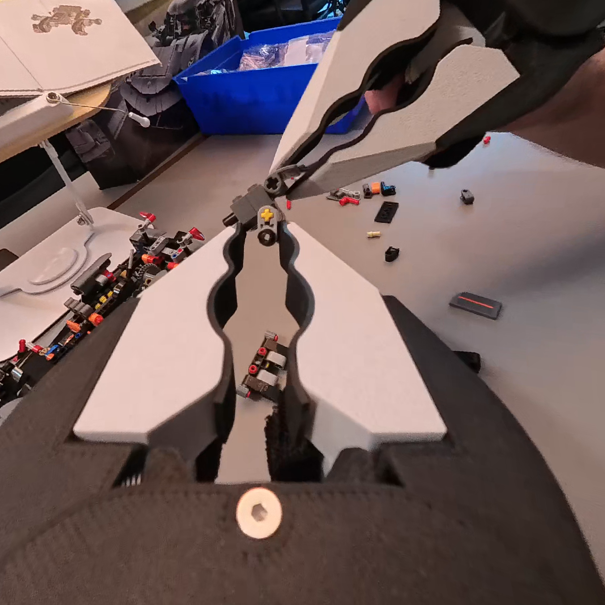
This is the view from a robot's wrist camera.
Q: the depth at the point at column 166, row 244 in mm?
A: About 368 millimetres.
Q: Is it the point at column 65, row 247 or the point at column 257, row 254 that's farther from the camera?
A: The point at column 65, row 247.
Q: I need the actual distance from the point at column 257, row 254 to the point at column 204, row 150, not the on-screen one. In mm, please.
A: About 300 millimetres.
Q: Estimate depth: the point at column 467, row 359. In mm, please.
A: About 254 millimetres.
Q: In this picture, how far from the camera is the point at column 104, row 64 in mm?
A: About 331 millimetres.
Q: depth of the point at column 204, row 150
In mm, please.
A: About 561 millimetres.
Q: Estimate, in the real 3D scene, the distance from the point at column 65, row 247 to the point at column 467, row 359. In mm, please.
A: About 470 millimetres.
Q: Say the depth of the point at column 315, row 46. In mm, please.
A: About 568 millimetres.
